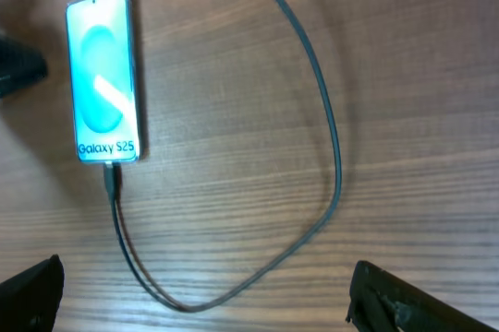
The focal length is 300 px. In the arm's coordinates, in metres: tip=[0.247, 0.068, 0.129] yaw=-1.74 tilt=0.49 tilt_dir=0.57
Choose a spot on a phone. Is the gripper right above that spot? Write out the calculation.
Phone: pixel (97, 17)
Going straight down, the gripper lands at: (270, 198)
Offset right in the picture ≈ -0.156 m
Offset up in the picture ≈ 0.152 m
Picture right, in the arm's axes = (cos(yaw), sin(yaw)) = (cos(-1.74), sin(-1.74)) = (-0.168, -0.986)
Picture up, in the arm's axes = (-sin(yaw), cos(yaw)) = (0.986, -0.168)
Move = offset right × picture right + offset up × picture up = -0.156 × (-0.168, -0.986) + 0.152 × (0.986, -0.168) = (0.176, 0.128) m
Target = tip + move = (0.247, 0.068) + (0.176, 0.128) = (0.423, 0.196) m
Length of the move = √(0.176² + 0.128²) = 0.218 m
Lined up (within 0.02 m)? 0.218 ≥ 0.02, so no
